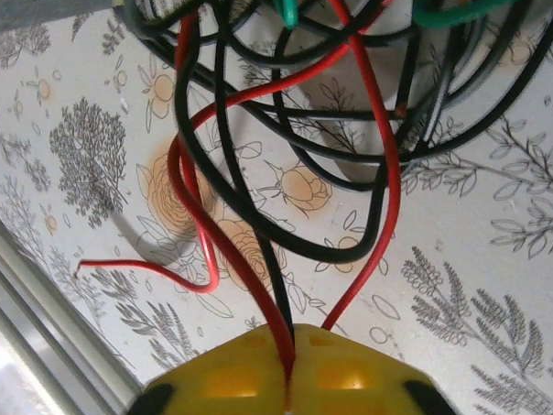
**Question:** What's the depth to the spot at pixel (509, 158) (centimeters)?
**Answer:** The spot at pixel (509, 158) sits about 9.5 cm away.

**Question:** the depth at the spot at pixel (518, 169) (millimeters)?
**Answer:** Somewhere near 95 mm.

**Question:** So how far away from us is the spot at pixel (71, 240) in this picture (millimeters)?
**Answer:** The spot at pixel (71, 240) sits about 197 mm away.

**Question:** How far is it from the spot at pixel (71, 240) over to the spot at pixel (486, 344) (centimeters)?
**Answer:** Somewhere around 19.9 cm.

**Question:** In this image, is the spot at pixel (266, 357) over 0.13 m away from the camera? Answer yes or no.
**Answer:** No

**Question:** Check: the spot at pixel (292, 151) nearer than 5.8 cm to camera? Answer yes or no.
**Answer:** No

